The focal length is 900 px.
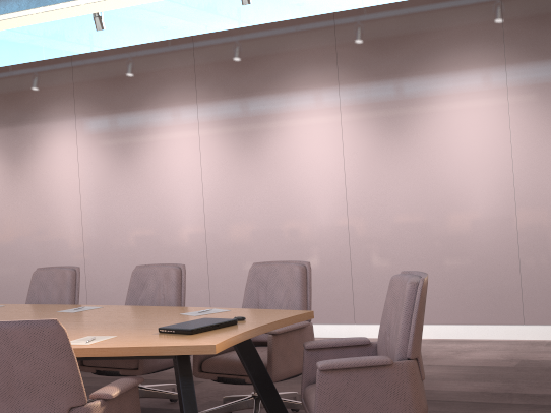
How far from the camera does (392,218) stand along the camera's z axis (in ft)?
26.9

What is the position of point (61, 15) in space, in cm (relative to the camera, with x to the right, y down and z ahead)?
(-114, -102, 480)

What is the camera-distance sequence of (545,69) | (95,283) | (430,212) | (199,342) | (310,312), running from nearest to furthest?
(199,342), (310,312), (545,69), (430,212), (95,283)

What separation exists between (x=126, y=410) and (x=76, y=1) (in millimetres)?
2086

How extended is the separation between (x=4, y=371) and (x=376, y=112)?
531 cm

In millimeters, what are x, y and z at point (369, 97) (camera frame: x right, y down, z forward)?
(864, -1004, 8246)

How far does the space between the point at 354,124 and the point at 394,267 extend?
1361 mm

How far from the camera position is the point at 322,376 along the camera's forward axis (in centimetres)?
396

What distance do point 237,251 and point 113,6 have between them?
455cm

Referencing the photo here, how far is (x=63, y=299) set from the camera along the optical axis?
21.2ft

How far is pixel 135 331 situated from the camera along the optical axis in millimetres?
4427

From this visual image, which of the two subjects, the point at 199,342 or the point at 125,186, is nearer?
the point at 199,342

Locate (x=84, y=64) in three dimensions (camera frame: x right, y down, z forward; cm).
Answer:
(-206, -153, 971)

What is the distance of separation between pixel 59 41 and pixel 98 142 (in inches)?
57.5

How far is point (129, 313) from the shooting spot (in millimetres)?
5156

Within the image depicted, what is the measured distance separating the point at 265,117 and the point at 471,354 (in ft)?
9.99

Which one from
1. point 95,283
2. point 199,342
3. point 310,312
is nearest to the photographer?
point 199,342

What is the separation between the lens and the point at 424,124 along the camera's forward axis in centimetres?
802

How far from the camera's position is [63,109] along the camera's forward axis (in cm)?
987

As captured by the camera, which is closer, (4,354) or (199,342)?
(4,354)

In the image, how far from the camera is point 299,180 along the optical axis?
860 cm

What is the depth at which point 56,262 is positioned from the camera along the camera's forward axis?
9998 mm

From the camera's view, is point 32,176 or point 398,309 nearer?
point 398,309
